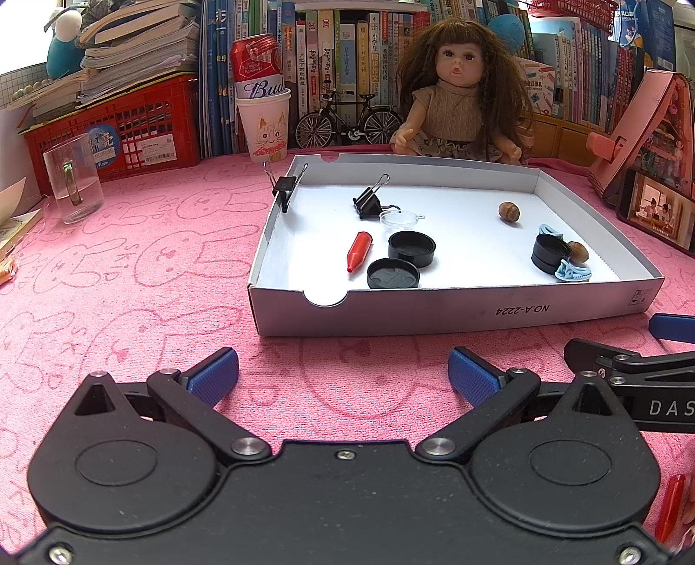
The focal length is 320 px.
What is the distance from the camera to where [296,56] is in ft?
1.36

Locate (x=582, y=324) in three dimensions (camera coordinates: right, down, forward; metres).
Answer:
(0.160, 0.034, 0.175)

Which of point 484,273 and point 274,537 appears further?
point 484,273

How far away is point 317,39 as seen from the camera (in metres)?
0.41

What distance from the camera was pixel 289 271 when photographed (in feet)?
0.69

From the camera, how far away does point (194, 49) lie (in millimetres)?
361

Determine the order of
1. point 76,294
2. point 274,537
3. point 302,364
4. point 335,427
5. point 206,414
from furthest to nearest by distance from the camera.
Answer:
point 76,294 > point 302,364 > point 335,427 > point 206,414 > point 274,537

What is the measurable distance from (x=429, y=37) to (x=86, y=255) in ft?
1.57

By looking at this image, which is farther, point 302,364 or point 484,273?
point 484,273

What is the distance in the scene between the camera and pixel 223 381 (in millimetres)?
127

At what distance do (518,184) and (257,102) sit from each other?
1.128 feet

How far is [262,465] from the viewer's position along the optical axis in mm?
54

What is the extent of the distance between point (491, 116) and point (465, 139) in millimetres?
52

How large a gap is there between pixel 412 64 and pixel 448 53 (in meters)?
0.05

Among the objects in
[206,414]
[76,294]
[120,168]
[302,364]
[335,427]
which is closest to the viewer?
[206,414]

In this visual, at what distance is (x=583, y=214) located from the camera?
266 millimetres

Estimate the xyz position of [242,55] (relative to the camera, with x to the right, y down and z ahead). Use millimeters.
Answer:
(-130, -274, 324)

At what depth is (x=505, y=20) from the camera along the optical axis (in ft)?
1.19

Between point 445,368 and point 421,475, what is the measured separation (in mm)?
110

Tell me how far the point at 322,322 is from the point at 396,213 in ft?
0.52

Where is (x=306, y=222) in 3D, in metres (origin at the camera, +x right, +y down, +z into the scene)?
(-0.033, -0.044, 0.271)

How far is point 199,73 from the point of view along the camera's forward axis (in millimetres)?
384
